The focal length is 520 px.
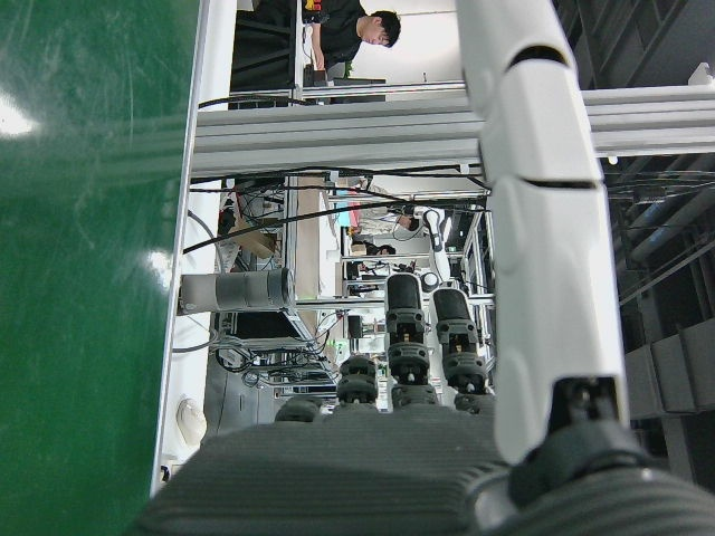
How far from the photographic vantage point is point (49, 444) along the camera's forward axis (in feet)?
0.642

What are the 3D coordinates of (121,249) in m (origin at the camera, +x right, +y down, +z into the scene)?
(-0.116, -0.011, 0.254)

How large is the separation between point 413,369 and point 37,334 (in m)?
0.153

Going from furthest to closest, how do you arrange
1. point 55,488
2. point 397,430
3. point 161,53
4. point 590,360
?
point 161,53 → point 55,488 → point 397,430 → point 590,360

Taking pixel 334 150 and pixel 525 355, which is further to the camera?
pixel 334 150

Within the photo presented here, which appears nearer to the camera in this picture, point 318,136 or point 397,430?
point 397,430

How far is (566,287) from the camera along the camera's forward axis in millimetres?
108

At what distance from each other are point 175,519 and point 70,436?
0.422 feet

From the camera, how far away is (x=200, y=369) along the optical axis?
1.129 metres

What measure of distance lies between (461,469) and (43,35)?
0.214 m

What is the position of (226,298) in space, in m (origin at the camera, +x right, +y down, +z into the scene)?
(-0.250, 0.051, 0.975)

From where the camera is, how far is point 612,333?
0.355ft

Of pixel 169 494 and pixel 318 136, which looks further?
pixel 318 136

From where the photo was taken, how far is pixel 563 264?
4.32 inches

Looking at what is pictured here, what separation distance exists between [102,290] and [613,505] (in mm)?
218

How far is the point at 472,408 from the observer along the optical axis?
0.719 ft

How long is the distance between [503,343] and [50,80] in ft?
0.648

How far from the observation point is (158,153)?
0.300 m

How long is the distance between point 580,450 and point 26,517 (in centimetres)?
18.8

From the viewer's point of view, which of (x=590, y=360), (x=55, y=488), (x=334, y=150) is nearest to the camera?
(x=590, y=360)

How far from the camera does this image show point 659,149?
1.621 ft

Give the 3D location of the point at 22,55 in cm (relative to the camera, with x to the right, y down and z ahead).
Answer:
(-12.2, -7.8, 18.6)

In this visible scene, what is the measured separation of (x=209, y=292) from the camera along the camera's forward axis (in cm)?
97.2
